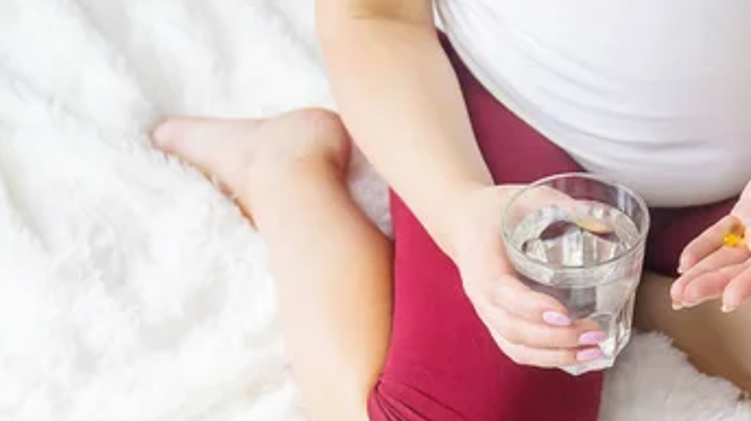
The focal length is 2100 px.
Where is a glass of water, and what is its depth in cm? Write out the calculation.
Location: (581, 251)
Edge pixels: (549, 177), (623, 347)
Size in pixels = sqrt((623 - 549)**2 + (347 - 177)**2) = 185 px
Real size ~ 10.3 cm
Depth = focal length * real size / size in pixels = 2100 * 10.3 / 185 = 116.9 cm
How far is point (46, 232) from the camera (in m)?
1.41
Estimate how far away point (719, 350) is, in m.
1.34
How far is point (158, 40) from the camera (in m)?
1.55
